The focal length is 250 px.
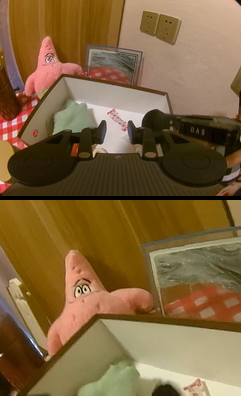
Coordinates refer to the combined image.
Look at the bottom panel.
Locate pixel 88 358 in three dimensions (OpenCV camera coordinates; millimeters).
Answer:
(-59, 105, 436)

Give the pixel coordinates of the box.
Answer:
(195, 324)

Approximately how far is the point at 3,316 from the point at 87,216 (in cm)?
29.0

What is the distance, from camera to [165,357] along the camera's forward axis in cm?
38.4

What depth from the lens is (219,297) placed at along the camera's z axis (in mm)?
482

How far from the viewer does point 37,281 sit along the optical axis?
0.610m

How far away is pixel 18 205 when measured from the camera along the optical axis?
1.731 feet

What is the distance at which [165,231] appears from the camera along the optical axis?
53.0 centimetres

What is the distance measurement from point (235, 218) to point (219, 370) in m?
0.335

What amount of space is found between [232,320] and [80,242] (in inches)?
14.14

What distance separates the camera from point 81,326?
17.21 inches

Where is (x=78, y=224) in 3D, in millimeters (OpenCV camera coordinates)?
(-97, -162, 540)

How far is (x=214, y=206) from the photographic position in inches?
19.29

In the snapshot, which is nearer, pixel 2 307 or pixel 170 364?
pixel 170 364

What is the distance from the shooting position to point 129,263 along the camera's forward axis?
1.866 ft

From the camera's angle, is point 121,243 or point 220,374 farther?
point 121,243

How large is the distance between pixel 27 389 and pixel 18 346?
0.196m
